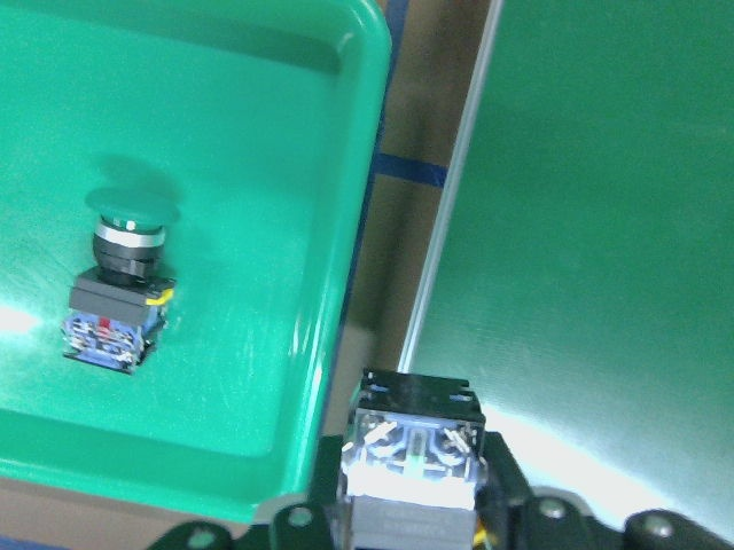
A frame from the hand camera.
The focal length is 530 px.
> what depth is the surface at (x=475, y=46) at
Approximately 24.7 centimetres
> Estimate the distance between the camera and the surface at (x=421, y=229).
Approximately 26.2 centimetres
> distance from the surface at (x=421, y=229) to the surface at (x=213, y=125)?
Approximately 11.0 centimetres
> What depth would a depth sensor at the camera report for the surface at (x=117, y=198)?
Approximately 23.2 centimetres
